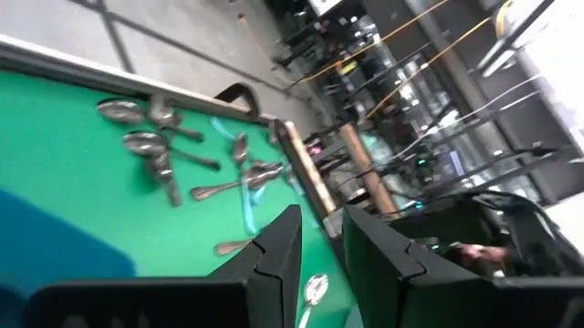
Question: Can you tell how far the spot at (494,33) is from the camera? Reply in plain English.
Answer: It's 13.2 ft away.

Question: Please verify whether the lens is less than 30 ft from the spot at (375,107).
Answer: yes

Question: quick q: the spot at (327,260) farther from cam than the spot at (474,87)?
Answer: no

